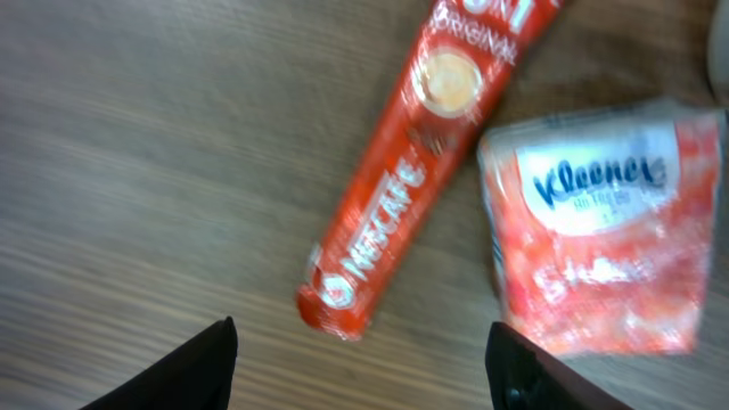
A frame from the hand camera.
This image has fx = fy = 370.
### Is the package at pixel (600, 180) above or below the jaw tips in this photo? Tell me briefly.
In the photo, the package at pixel (600, 180) is above the jaw tips.

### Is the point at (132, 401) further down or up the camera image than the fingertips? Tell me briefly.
In the camera image, the point at (132, 401) appears further down.

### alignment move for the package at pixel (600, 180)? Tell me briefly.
Shift 61 mm to the right and 38 mm up.

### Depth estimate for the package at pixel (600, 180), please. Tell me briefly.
The camera is 94 mm from the package at pixel (600, 180).

